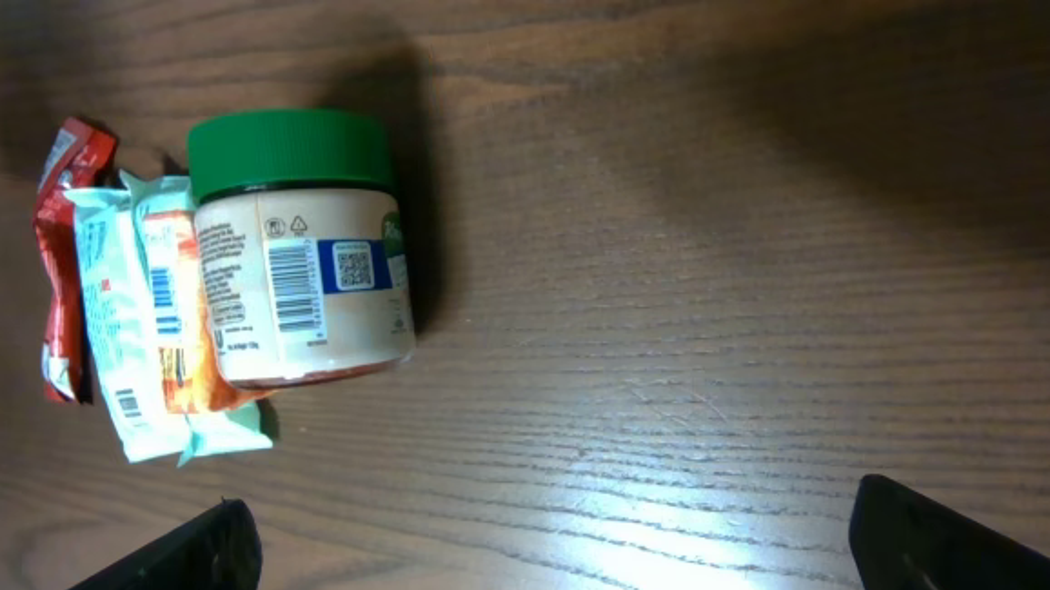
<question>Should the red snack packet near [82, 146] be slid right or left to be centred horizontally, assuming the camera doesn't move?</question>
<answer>right</answer>
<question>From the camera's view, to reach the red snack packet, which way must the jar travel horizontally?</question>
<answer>left</answer>
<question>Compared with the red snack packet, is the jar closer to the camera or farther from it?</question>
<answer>closer</answer>
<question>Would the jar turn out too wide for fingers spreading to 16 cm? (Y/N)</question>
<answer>N</answer>
